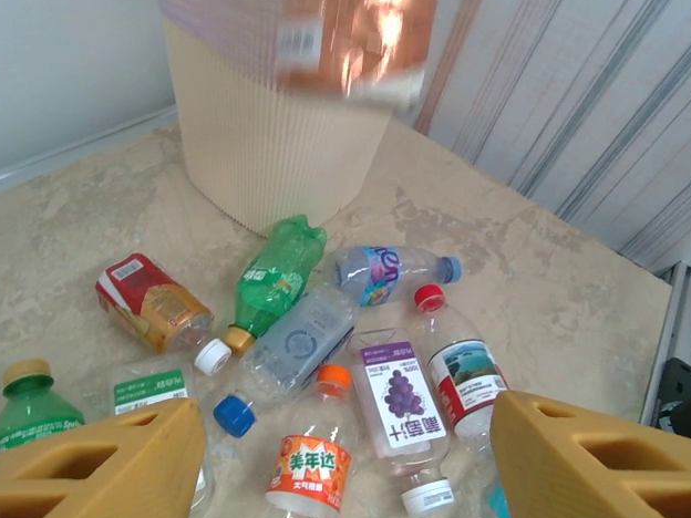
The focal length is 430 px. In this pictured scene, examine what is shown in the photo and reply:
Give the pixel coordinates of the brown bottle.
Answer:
(356, 35)

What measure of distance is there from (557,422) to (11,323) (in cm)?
47.1

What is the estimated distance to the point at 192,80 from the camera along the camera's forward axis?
0.417m

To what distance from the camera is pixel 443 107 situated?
775 mm

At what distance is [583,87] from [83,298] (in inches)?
27.68

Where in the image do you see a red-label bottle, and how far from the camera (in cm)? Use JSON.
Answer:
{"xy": [148, 302], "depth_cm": 37.3}

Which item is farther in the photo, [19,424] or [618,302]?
[618,302]

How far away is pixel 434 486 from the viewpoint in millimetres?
342

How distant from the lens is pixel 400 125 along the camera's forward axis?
0.751 m

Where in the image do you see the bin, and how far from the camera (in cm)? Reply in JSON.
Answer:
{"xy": [267, 146], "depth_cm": 41.0}

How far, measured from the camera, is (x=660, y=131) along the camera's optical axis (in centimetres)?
59.8

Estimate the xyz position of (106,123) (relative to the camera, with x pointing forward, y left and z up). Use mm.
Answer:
(653, 368, 209)

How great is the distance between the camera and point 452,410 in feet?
1.265

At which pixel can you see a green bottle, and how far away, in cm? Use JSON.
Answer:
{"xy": [276, 271], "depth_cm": 42.2}

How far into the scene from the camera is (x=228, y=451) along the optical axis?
36.4 cm

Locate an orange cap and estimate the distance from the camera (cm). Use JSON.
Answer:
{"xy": [334, 376], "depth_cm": 38.0}

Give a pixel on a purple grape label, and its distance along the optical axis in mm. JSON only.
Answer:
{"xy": [394, 396], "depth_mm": 385}

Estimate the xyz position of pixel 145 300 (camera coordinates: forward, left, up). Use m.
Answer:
(0.373, 0.174, -0.036)

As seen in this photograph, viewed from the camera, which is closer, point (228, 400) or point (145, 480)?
point (145, 480)

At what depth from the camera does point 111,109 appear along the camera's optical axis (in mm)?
645

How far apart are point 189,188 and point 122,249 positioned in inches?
4.80

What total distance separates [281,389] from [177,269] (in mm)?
194

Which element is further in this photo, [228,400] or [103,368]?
[103,368]
